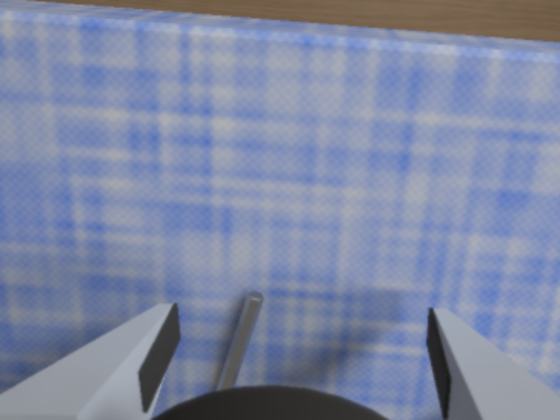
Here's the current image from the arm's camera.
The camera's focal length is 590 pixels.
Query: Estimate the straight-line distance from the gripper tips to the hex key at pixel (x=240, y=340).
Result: 1.0 inches
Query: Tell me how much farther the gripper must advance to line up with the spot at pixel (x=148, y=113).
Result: 0.5 inches
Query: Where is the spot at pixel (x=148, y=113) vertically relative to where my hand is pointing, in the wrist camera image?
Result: up by 2.1 inches
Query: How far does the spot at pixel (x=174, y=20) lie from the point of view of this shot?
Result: 5.9 inches
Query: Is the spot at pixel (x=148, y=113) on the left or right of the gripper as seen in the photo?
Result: left
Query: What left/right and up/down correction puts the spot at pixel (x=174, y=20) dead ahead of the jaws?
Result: left by 1.3 inches; up by 3.0 inches
